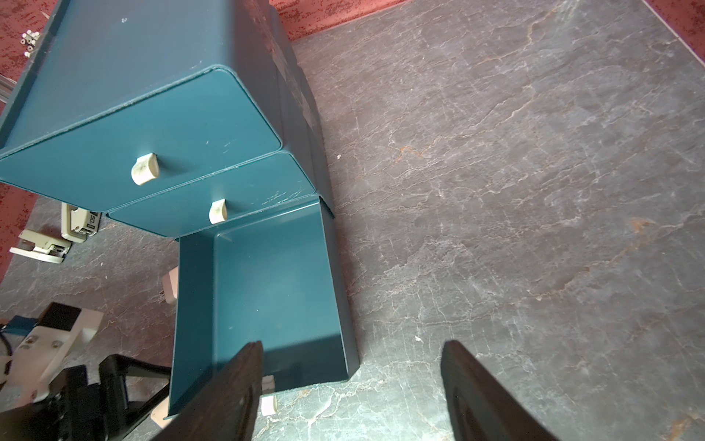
Which is closer to the camera if you compare the spot at (529, 151) and the spot at (386, 18)?
The spot at (529, 151) is the nearer one.
Which is closer to the camera if you compare the spot at (485, 254) and the spot at (99, 222)?
The spot at (485, 254) is the nearer one.
Which is closer to the camera if you compare the spot at (613, 33) and the spot at (402, 283)?
The spot at (402, 283) is the nearer one.
What's the straight distance from the spot at (485, 254) over to the spot at (529, 151) in cm?
Straight line: 13.7cm.
